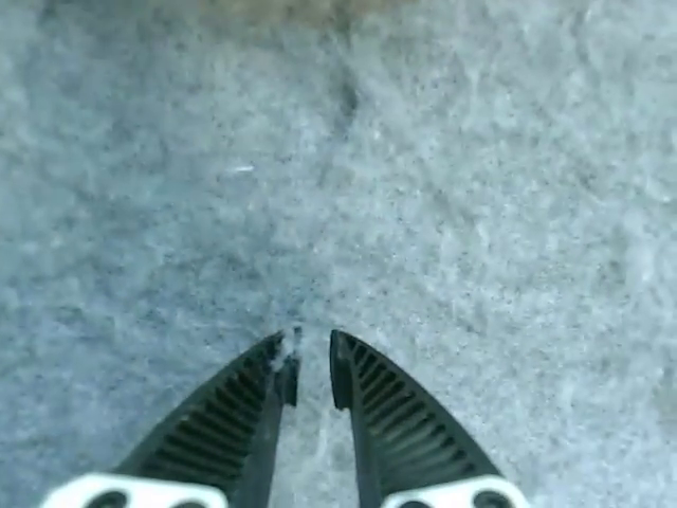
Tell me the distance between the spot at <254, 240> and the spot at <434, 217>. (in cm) 5.2
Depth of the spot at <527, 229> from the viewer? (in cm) 14.1
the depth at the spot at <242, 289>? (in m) 0.129
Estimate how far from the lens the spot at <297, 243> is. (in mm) 132
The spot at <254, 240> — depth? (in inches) 5.2
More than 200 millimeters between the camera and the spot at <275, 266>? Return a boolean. False
